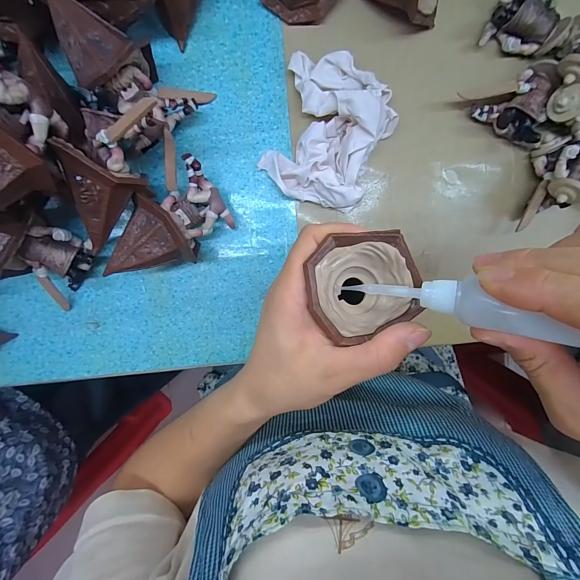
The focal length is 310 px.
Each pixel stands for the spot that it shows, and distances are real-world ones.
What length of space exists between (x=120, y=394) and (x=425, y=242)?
68.5cm

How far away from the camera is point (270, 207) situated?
0.921ft

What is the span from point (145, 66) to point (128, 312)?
0.671 ft

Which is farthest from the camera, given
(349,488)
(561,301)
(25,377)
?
(25,377)

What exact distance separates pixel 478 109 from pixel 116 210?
304 millimetres

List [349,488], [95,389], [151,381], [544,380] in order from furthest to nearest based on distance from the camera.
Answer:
[151,381] → [95,389] → [349,488] → [544,380]

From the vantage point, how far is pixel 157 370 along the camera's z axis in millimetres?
306

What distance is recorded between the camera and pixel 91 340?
29.6 cm

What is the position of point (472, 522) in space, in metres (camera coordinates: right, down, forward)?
(0.093, 0.119, 0.159)

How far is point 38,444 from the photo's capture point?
478 mm

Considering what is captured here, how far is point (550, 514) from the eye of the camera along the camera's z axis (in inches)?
6.96

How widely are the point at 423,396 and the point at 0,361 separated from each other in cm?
39.9

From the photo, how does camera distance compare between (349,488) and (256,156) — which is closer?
(349,488)

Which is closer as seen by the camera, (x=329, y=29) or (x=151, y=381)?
(x=329, y=29)

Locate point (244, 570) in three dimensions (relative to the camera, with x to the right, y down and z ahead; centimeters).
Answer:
(-2.3, 14.4, 16.0)

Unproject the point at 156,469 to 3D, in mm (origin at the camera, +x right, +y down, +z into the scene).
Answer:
(-109, 147, 254)

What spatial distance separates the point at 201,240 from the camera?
283mm

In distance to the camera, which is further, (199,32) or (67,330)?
(67,330)

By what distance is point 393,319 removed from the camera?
17.4 centimetres

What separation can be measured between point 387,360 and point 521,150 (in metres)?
0.255

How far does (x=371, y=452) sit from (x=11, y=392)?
600 mm

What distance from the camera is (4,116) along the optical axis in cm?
17.4

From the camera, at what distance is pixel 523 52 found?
0.848 ft
